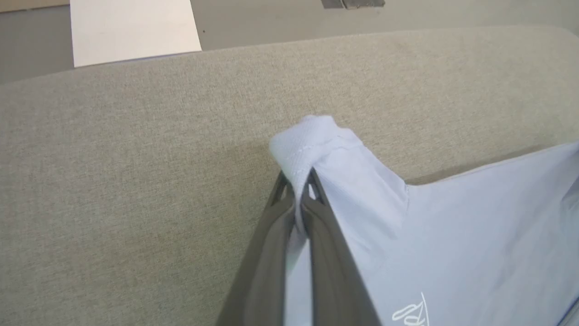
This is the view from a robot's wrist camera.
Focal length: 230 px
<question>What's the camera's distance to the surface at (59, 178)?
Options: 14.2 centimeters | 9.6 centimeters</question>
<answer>14.2 centimeters</answer>
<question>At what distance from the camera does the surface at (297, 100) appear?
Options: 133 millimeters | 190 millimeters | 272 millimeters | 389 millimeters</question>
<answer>190 millimeters</answer>
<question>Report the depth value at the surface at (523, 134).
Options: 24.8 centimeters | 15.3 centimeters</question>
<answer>24.8 centimeters</answer>
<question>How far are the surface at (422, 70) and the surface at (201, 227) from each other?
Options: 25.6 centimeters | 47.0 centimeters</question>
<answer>25.6 centimeters</answer>
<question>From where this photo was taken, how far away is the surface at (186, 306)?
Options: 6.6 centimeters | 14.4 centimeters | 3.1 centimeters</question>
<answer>14.4 centimeters</answer>
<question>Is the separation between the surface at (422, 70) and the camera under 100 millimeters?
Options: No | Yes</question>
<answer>No</answer>
